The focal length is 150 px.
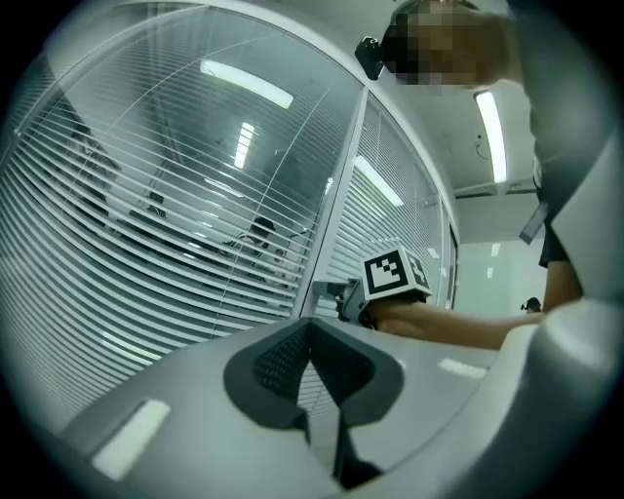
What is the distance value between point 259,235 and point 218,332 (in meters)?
0.207

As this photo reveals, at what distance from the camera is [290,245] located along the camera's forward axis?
32.7cm

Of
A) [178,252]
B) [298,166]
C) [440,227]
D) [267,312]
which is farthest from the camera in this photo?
[440,227]

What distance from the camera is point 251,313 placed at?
266mm

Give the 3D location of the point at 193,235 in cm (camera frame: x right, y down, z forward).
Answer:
(-21.0, -2.2, 21.9)

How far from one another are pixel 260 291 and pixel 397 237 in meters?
0.581

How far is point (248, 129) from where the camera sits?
279 mm

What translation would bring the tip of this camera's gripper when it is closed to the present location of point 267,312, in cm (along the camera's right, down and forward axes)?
(-10.0, 8.2, 17.4)

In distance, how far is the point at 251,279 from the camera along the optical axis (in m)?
0.274

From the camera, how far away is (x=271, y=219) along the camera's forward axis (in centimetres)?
29.6

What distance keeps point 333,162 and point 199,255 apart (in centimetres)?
43.3

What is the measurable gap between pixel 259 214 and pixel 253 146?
0.170 meters

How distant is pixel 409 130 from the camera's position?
0.950m

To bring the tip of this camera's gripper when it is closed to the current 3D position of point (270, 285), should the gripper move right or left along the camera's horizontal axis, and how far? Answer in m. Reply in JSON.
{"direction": "left", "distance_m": 0.094}

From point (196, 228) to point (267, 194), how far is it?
0.159 metres

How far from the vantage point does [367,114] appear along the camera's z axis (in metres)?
0.591

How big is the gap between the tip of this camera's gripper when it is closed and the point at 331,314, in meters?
0.285

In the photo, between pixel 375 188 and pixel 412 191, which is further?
pixel 412 191

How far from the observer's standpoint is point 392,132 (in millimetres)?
745

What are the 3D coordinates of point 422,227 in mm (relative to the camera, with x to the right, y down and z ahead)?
(693, -125, 792)

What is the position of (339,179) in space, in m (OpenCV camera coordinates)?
(0.078, -0.191, 0.390)

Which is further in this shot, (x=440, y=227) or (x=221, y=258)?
(x=440, y=227)

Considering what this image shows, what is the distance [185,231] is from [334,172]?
1.328 feet

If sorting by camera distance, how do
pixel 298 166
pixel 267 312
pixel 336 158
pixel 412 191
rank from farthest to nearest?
pixel 412 191, pixel 336 158, pixel 298 166, pixel 267 312

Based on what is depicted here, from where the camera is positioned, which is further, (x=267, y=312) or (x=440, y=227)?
(x=440, y=227)

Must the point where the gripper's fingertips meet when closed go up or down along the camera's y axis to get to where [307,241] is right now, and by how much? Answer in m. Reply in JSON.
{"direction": "up", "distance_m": 0.068}

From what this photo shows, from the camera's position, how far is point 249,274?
10.97 inches
